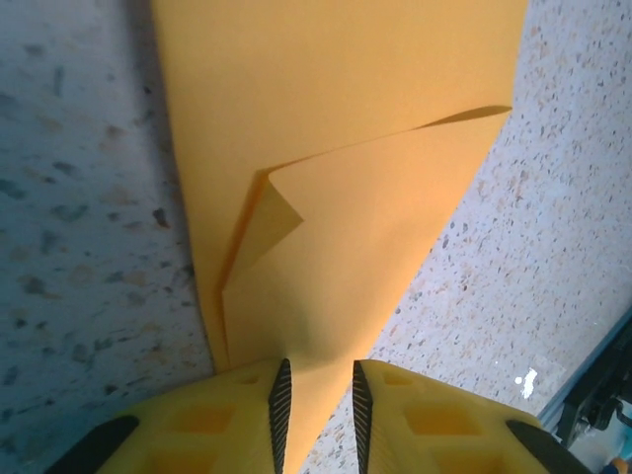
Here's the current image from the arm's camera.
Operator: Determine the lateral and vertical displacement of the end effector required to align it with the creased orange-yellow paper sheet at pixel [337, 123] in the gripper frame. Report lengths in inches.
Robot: right 0.1in / up 2.3in
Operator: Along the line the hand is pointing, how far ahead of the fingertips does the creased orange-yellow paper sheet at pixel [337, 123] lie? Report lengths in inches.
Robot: 0.4in
